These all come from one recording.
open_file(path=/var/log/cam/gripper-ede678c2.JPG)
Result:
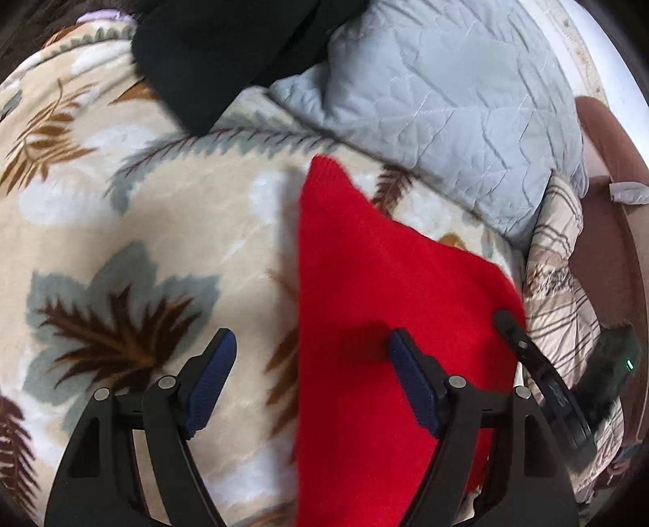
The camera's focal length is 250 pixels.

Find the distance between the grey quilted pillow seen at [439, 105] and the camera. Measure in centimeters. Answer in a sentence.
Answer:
The grey quilted pillow seen at [439, 105] is at a depth of 19.5 cm.
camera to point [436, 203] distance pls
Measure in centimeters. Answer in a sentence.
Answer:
The depth of point [436, 203] is 29.3 cm.
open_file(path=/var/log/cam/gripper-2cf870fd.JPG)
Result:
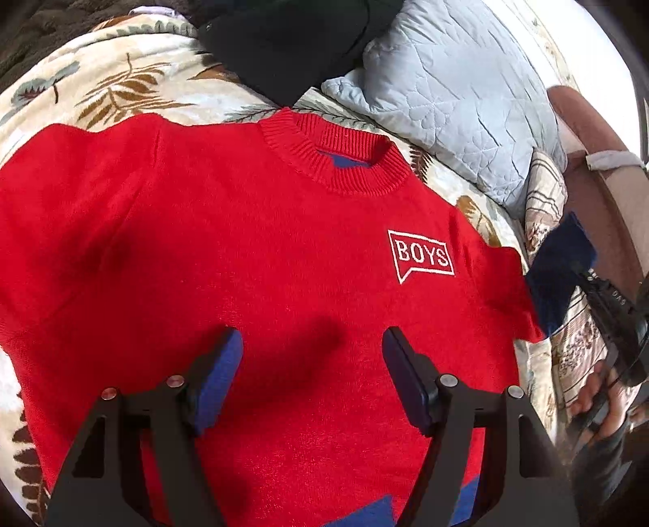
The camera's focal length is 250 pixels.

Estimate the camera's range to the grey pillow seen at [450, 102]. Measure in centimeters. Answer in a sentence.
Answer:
The grey pillow seen at [450, 102] has a depth from the camera of 26.4 cm.
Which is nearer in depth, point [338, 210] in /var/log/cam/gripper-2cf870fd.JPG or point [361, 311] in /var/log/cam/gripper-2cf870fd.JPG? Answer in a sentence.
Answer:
Checking point [338, 210] in /var/log/cam/gripper-2cf870fd.JPG against point [361, 311] in /var/log/cam/gripper-2cf870fd.JPG, the one with less depth is point [361, 311] in /var/log/cam/gripper-2cf870fd.JPG.
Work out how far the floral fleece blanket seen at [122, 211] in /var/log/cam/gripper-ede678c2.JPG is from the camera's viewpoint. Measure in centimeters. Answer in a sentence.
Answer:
The distance between the lens and the floral fleece blanket seen at [122, 211] in /var/log/cam/gripper-ede678c2.JPG is 14.0 cm.
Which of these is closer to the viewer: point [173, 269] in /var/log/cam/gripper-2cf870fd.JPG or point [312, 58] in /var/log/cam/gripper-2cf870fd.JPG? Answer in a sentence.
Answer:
In the comparison between point [173, 269] in /var/log/cam/gripper-2cf870fd.JPG and point [312, 58] in /var/log/cam/gripper-2cf870fd.JPG, the closer to the camera is point [173, 269] in /var/log/cam/gripper-2cf870fd.JPG.
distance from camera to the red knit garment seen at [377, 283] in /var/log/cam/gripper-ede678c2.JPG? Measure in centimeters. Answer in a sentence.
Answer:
The red knit garment seen at [377, 283] in /var/log/cam/gripper-ede678c2.JPG sits 14.1 cm from the camera.
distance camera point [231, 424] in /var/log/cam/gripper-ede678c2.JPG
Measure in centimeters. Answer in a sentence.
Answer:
Point [231, 424] in /var/log/cam/gripper-ede678c2.JPG has a depth from the camera of 13.1 cm.
